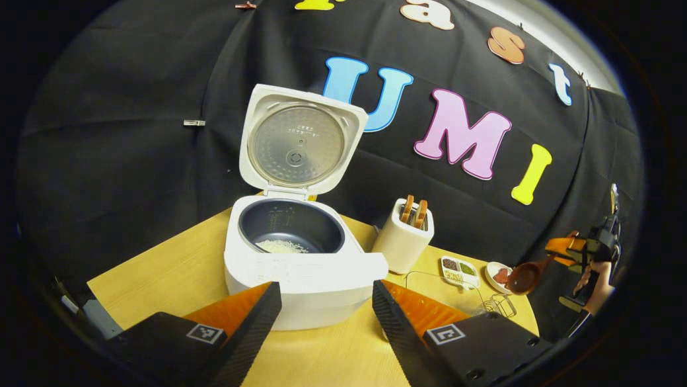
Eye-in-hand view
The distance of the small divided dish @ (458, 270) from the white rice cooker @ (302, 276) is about 0.60 metres.
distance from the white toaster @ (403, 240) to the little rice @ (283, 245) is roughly 0.29 metres
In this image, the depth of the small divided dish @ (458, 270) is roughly 0.59 metres.
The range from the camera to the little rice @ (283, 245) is 0.45 metres.
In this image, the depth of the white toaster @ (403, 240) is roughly 0.49 metres.
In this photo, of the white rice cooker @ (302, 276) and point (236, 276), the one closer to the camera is point (236, 276).
